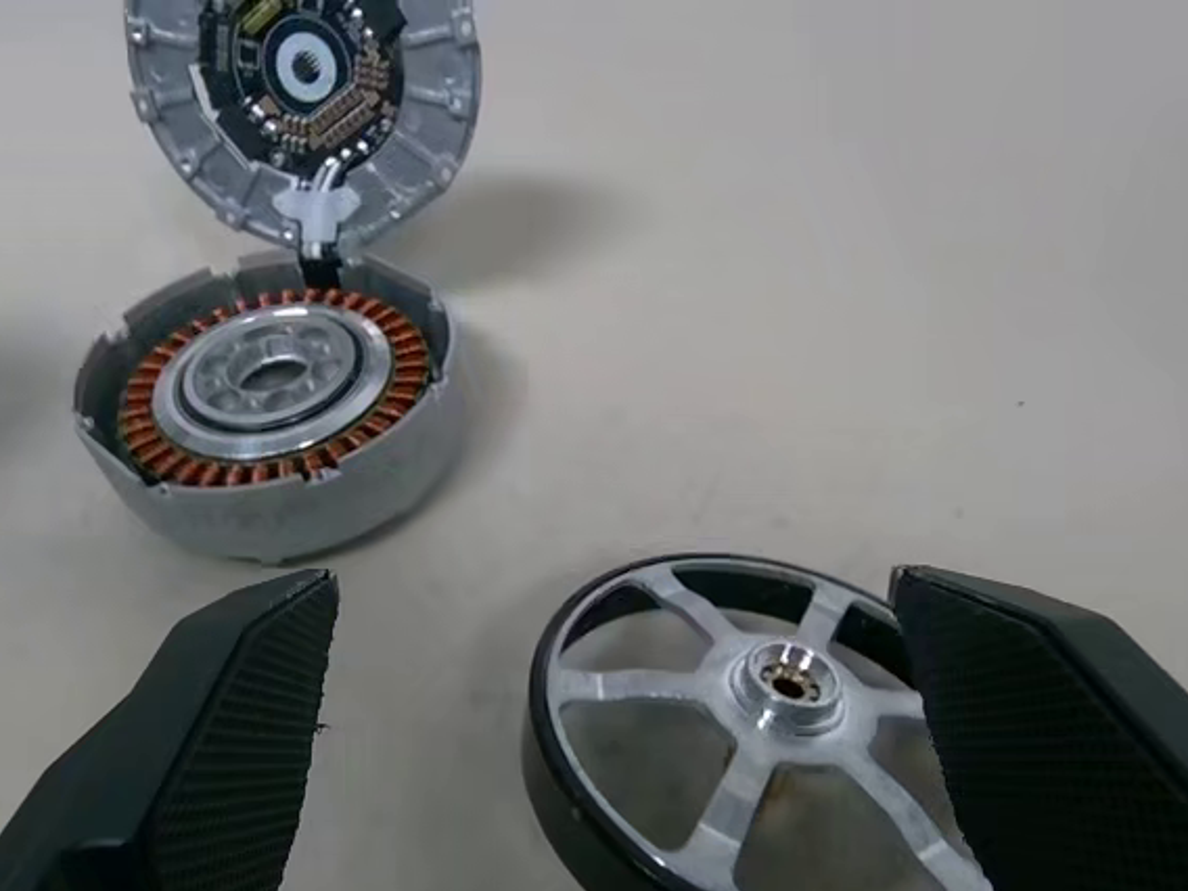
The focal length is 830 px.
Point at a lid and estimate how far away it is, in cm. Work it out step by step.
Pixel: (316, 120)
Opposite edges: (151, 128), (473, 128)
Apparent span = 473 - 151 = 322 px
Physical span ≈ 8.7 cm
Depth = focal length * physical span / apparent span = 830 * 8.7 / 322 = 22.4 cm
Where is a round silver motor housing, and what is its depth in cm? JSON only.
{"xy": [281, 521], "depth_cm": 18.1}
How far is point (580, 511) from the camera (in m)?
0.20
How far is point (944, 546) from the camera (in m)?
0.18
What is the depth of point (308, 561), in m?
0.19
